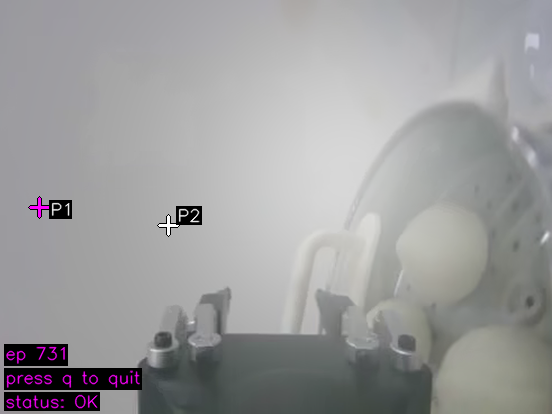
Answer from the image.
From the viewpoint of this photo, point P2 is 22 inches away.
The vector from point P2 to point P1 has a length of 8 inches.
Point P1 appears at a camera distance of 21 inches.
